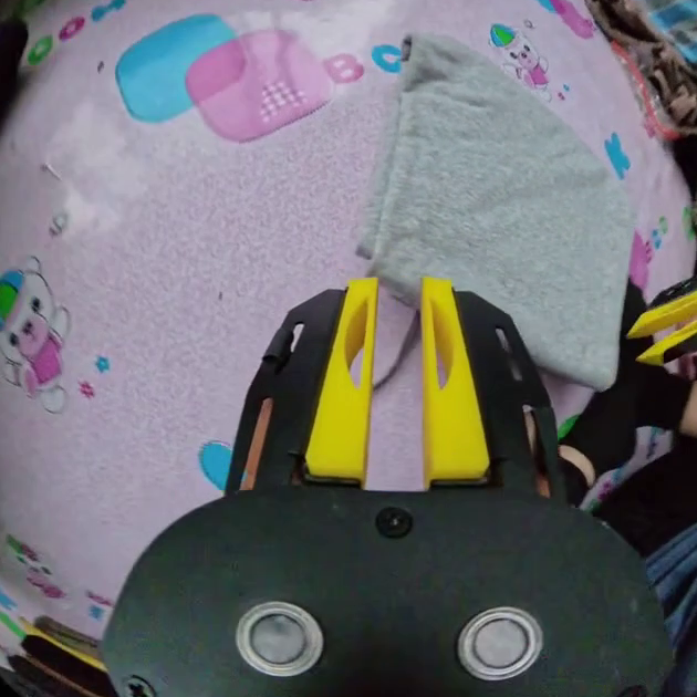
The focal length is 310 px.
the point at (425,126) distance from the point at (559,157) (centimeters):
18.3
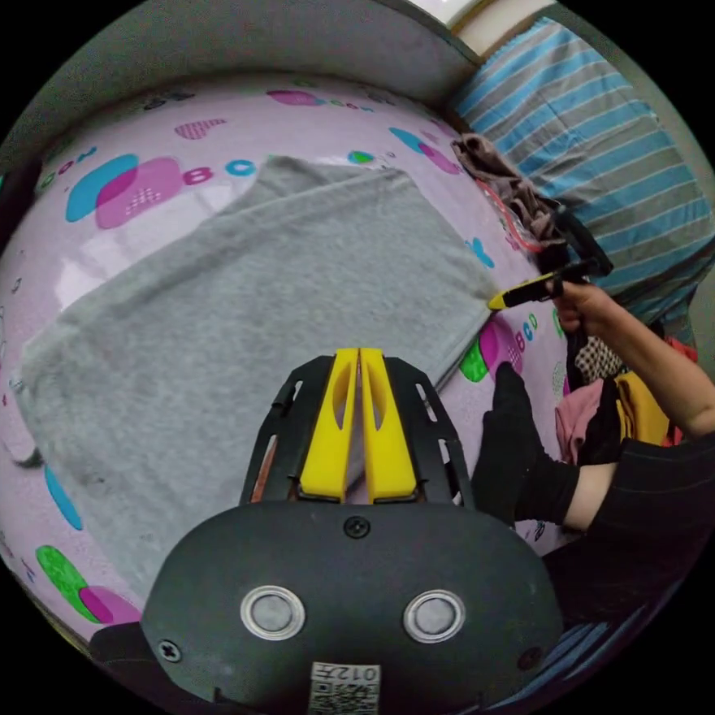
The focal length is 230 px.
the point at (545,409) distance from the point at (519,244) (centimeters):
49.0
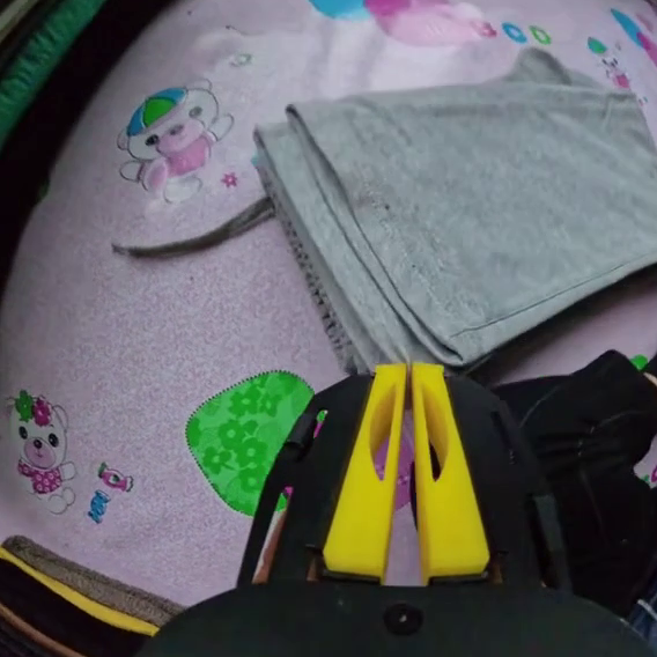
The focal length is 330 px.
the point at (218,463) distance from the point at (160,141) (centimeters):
33.4
